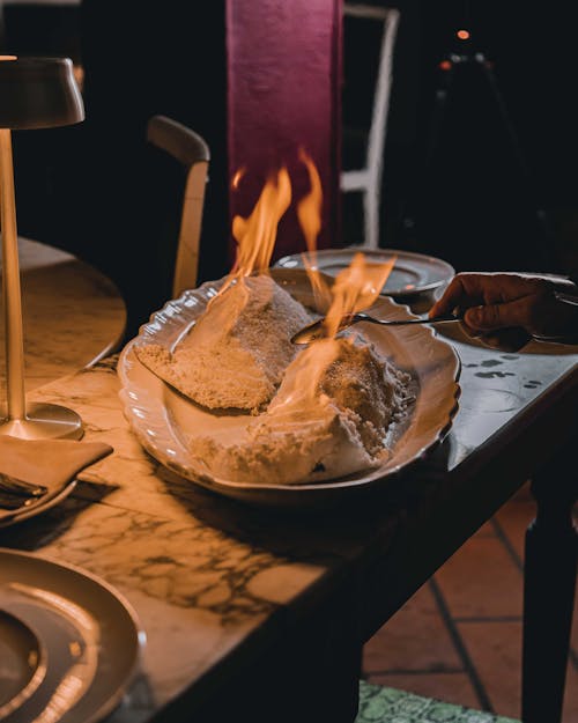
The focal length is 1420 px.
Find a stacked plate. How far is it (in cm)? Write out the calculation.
Location: (400, 277)
Endpoints: (282, 258), (453, 274)
Span in pixels = √((453 − 282)² + (274 − 258)²) = 172 px
Physical span ≈ 25.8 cm
Distance = focal length × physical span / span in pixels = 1420 × 25.8 / 172 = 213.0 cm
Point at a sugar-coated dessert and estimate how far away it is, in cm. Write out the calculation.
Location: (315, 420)
Endpoints: (215, 476), (402, 371)
Span in pixels = √((402 − 215)² + (476 − 371)²) = 214 px
Physical span ≈ 21.0 cm
Distance = focal length × physical span / span in pixels = 1420 × 21.0 / 214 = 139.3 cm
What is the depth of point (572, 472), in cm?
202.2
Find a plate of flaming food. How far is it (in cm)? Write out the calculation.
Location: (282, 386)
Endpoints: (120, 380), (458, 386)
Span in pixels = √((458 − 120)² + (386 − 380)²) = 338 px
Physical span ≈ 36.1 cm
Distance = focal length × physical span / span in pixels = 1420 × 36.1 / 338 = 151.7 cm
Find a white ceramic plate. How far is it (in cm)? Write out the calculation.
Location: (185, 417)
Endpoints: (123, 400), (458, 393)
Span in pixels = √((458 − 123)² + (400 − 393)²) = 335 px
Physical span ≈ 35.5 cm
Distance = focal length × physical span / span in pixels = 1420 × 35.5 / 335 = 150.5 cm
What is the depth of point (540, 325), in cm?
171.3
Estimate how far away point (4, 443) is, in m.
1.393
